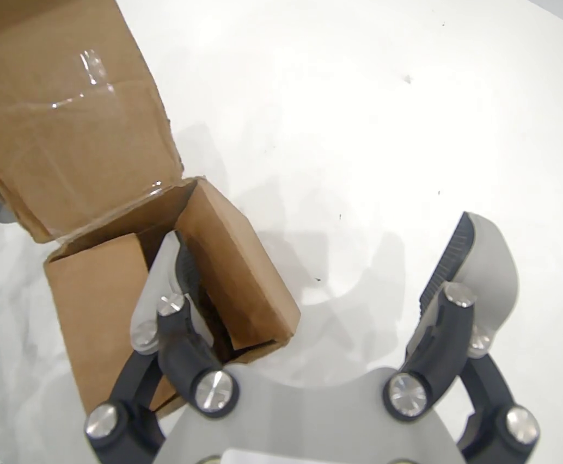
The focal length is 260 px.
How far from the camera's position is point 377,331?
167 millimetres

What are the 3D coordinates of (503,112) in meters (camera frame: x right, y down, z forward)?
(0.187, -0.100, 0.194)

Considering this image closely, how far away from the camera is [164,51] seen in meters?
0.236

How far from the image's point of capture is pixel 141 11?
0.252 meters

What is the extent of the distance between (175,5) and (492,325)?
13.91 inches

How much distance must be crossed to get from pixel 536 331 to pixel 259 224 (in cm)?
19.8

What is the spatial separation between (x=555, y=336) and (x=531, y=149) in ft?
0.464

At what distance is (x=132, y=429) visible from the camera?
6.8cm

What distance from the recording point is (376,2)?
0.230m

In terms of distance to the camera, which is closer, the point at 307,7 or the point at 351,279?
the point at 351,279

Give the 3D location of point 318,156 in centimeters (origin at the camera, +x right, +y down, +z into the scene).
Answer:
(3.1, -5.9, 19.9)

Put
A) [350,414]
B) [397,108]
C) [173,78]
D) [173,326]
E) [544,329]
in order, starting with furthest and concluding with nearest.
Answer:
[173,78]
[397,108]
[544,329]
[173,326]
[350,414]

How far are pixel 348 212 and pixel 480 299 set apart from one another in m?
0.122

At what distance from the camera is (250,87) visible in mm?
219

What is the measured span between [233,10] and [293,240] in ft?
0.775

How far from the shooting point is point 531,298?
16.2cm

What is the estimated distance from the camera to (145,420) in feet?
0.247

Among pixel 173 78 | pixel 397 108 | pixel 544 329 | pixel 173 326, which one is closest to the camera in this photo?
pixel 173 326

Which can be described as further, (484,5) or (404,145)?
(484,5)

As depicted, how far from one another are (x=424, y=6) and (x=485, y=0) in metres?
0.067

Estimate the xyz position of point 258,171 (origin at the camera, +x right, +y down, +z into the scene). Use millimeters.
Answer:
(-15, -46, 200)

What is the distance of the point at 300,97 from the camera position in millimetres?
213
